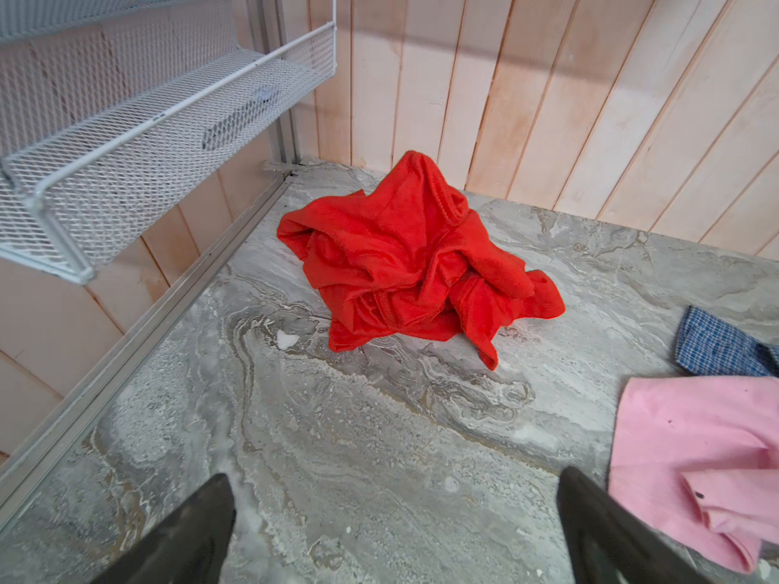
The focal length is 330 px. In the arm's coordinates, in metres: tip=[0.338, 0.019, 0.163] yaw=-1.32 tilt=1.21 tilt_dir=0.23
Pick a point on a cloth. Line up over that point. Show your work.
Cloth: at (405, 266)
Going straight down, the gripper lands at: (373, 559)
Offset right in the picture: about 0.014 m
Offset up in the picture: about 0.163 m
Picture right, in the arm's axes = (cos(yaw), sin(yaw)) = (cos(-1.32), sin(-1.32)) = (0.248, -0.969)
Picture up, in the arm's axes = (-sin(yaw), cos(yaw)) = (0.969, 0.248)
Move = offset right * picture right + offset up * picture up = 0.014 * (0.248, -0.969) + 0.163 * (0.969, 0.248) = (0.161, 0.027) m
New position = tip + move = (0.338, 0.019) + (0.161, 0.027) = (0.499, 0.046) m
Distance to move = sqrt(0.161^2 + 0.027^2) = 0.163 m
Already lined up (within 0.02 m)? 0.163 >= 0.02, so no
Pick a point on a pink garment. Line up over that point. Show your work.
Pink garment: at (742, 457)
Going straight down, the gripper lands at: (373, 559)
Offset right in the picture: about 0.279 m
Offset up in the picture: about 0.058 m
Picture right, in the arm's axes = (cos(yaw), sin(yaw)) = (cos(-1.32), sin(-1.32)) = (0.248, -0.969)
Picture up, in the arm's axes = (-sin(yaw), cos(yaw)) = (0.969, 0.248)
Move = offset right * picture right + offset up * picture up = 0.279 * (0.248, -0.969) + 0.058 * (0.969, 0.248) = (0.125, -0.256) m
New position = tip + move = (0.338, 0.019) + (0.125, -0.256) = (0.463, -0.237) m
Distance to move = sqrt(0.125^2 + (-0.256)^2) = 0.285 m
Already lined up (within 0.02 m)? 0.285 >= 0.02, so no
